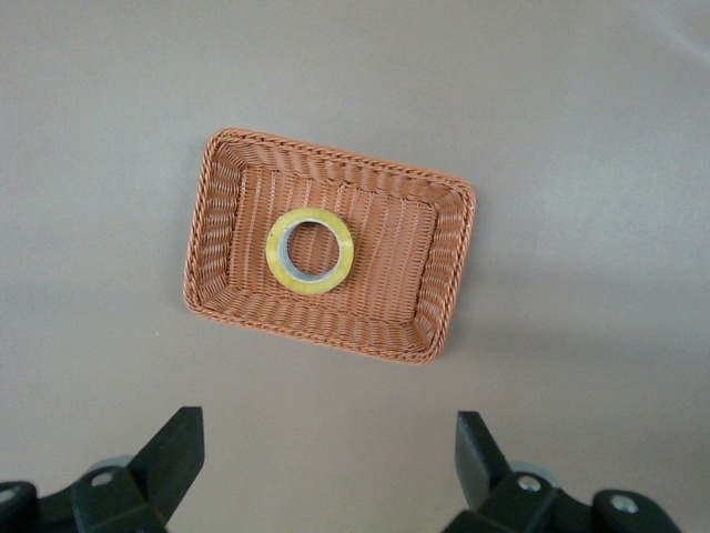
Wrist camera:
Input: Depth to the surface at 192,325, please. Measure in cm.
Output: 62.1 cm.
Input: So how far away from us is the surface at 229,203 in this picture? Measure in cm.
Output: 58.4 cm.
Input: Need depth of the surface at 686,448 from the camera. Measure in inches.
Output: 24.7 in.
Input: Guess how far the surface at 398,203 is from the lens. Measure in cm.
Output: 58.9 cm.
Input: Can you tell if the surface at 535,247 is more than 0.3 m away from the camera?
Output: Yep.
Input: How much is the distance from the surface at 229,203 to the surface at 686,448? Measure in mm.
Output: 747 mm.
